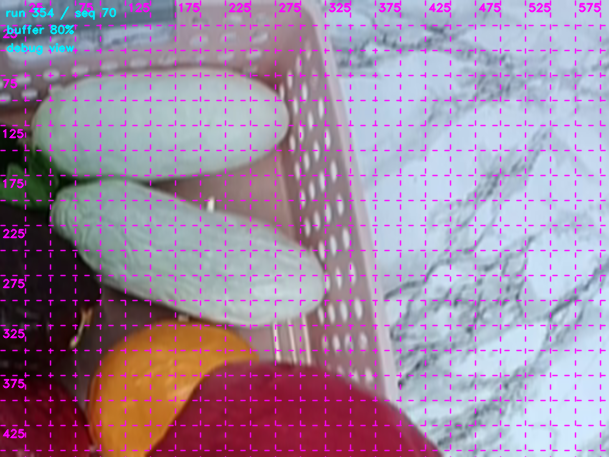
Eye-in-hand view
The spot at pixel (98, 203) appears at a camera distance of 0.23m.
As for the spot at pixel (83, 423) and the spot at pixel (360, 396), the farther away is the spot at pixel (83, 423).
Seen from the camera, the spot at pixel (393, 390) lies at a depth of 0.21m.
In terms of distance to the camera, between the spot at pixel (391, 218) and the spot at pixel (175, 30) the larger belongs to the spot at pixel (391, 218).
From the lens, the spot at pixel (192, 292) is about 0.24m away.
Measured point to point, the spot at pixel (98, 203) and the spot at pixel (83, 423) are 0.10m apart.
